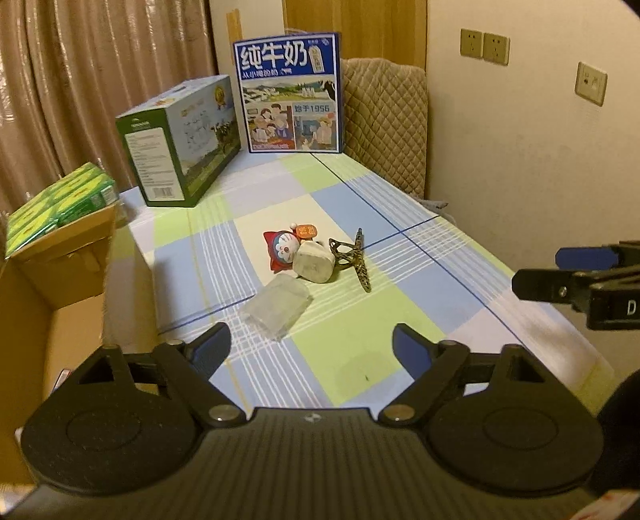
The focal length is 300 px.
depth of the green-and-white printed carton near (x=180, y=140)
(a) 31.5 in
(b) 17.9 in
b
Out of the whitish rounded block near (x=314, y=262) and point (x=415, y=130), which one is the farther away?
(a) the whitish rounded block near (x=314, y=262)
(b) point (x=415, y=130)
b
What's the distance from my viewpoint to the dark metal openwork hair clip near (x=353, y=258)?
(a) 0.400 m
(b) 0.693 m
a
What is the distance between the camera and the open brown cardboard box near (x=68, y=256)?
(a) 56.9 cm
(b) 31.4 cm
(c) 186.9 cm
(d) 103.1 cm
b
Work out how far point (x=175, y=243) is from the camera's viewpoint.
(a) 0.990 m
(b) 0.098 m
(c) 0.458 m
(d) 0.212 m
c
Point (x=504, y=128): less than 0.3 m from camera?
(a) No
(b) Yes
a
